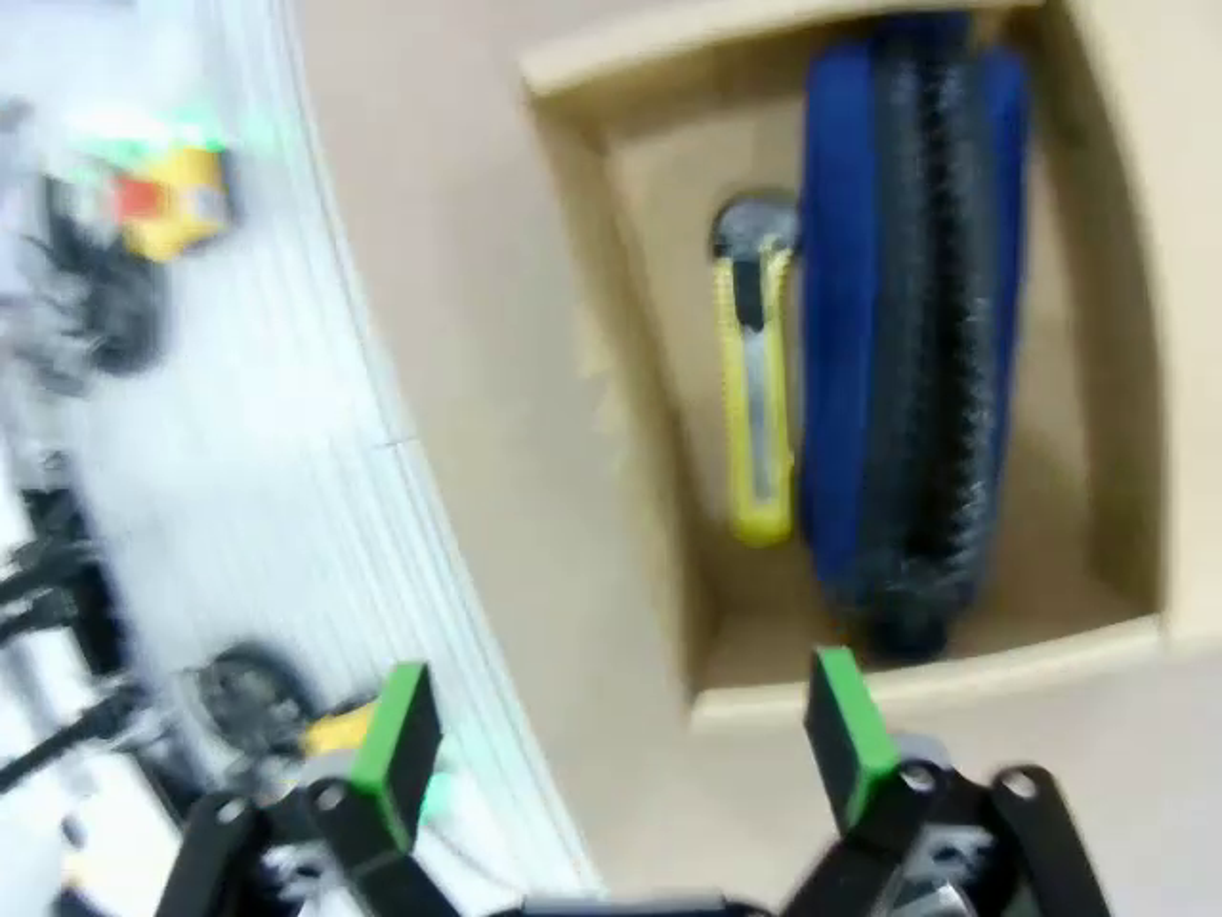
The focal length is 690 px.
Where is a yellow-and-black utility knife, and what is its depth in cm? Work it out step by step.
Position in the image: (755, 409)
Endpoints: (754, 193), (754, 545)
Size in the image = 545 − 193 = 352 px
Physical size ≈ 15.3 cm
Depth = focal length × physical size ÷ size in the image = 690 × 15.3 ÷ 352 = 30.0 cm
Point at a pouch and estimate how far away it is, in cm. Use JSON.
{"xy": [917, 325], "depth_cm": 17.6}
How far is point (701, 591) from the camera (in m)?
0.29
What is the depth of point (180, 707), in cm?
70.0
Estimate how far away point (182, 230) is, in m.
0.45
